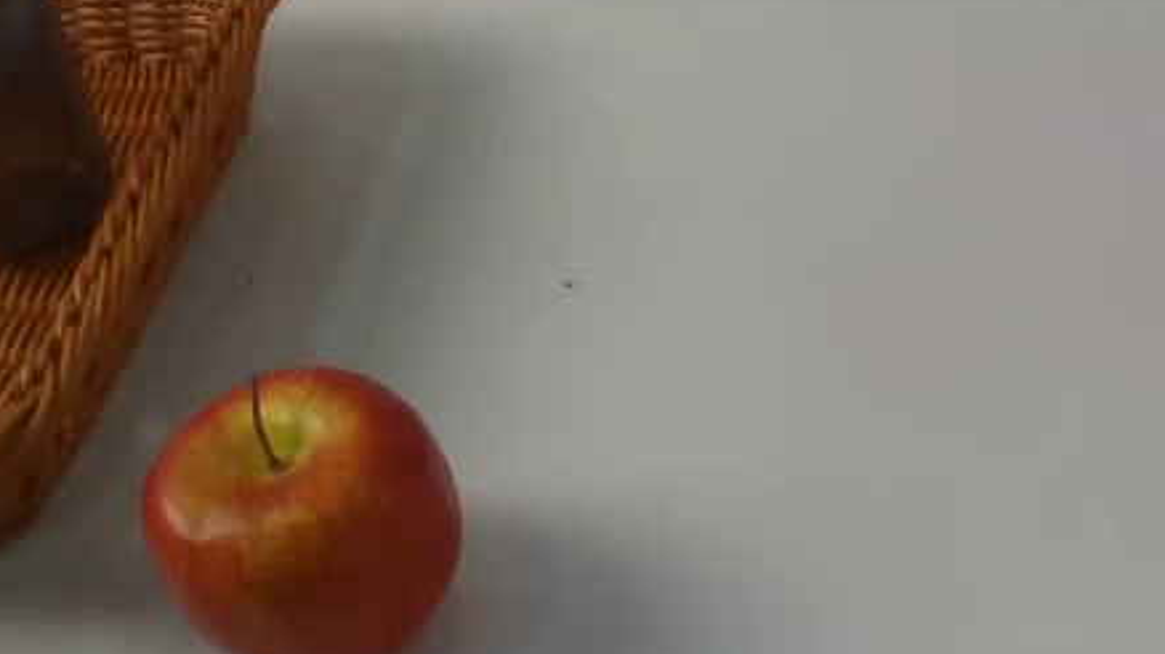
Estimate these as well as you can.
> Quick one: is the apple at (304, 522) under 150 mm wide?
Yes.
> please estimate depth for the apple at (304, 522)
411 mm.
